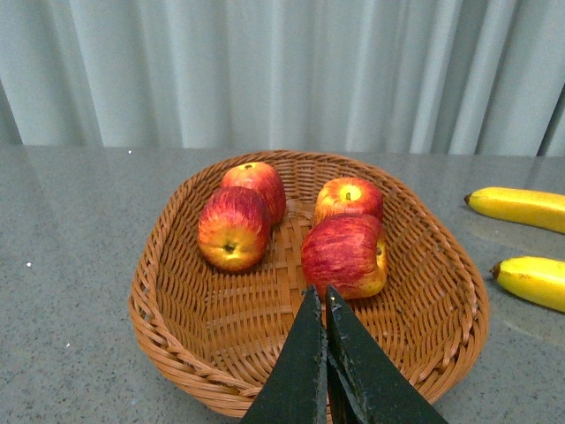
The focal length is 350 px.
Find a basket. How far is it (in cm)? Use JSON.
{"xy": [213, 327], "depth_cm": 26.5}
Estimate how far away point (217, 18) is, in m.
0.572
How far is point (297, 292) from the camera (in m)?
0.303
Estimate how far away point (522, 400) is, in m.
0.229
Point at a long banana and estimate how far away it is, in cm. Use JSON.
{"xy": [534, 208], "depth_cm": 41.1}
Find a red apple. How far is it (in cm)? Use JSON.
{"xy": [258, 176], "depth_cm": 34.9}
